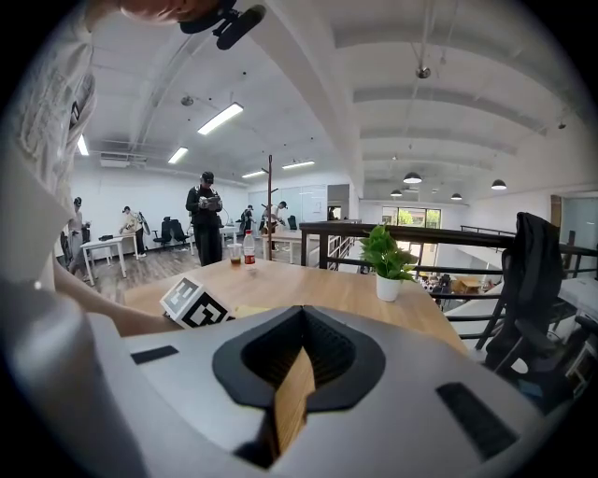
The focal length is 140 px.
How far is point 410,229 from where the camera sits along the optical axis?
71.4 centimetres

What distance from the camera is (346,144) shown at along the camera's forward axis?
1.812 metres

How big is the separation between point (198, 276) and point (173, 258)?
3.981 metres

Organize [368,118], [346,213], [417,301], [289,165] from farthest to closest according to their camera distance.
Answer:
[346,213], [289,165], [368,118], [417,301]

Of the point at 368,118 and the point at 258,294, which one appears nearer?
the point at 258,294

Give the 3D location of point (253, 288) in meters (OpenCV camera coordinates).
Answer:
(-0.204, 0.216, 0.563)

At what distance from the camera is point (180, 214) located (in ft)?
14.593

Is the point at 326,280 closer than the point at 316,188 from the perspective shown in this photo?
Yes

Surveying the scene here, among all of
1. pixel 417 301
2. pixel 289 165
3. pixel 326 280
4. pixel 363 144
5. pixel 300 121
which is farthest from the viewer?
pixel 289 165

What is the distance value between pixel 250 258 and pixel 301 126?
4266 mm

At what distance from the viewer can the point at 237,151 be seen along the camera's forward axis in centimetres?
466.7

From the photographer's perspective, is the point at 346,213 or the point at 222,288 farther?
the point at 346,213

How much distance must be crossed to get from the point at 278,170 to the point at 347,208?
340.0 centimetres

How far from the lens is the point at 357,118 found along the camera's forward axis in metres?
2.842

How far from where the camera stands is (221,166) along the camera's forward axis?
206.64 inches

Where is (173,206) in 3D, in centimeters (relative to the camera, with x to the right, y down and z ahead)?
(-481.7, -114.8, 415.9)

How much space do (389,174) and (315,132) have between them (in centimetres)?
408.9

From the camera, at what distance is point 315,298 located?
1.649 ft

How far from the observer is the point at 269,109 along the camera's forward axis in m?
2.676

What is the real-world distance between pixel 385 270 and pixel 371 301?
0.413 ft

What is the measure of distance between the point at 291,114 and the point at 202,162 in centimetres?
416.1

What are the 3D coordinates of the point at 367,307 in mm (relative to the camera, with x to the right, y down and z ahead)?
(227, 243, 432)

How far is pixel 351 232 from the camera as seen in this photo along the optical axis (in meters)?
0.826
